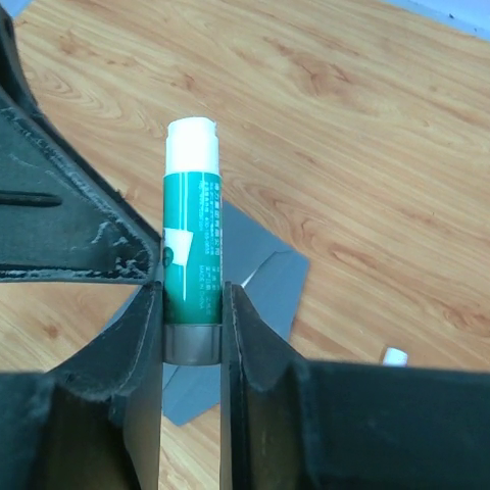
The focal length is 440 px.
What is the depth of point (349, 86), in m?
0.544
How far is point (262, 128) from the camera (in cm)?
53.6
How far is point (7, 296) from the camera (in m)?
0.496
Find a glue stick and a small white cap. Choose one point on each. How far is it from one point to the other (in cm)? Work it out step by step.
Glue stick: pixel (193, 181), depth ≈ 13.8 cm
Small white cap: pixel (193, 142), depth ≈ 14.1 cm
Gap across the image ≈ 1.3 cm
Depth gap = 14.1 − 13.8 = 0.3 cm
Total distance = √(gap across the image² + depth gap²) = √(1.3² + 0.3²) = 1.3 cm
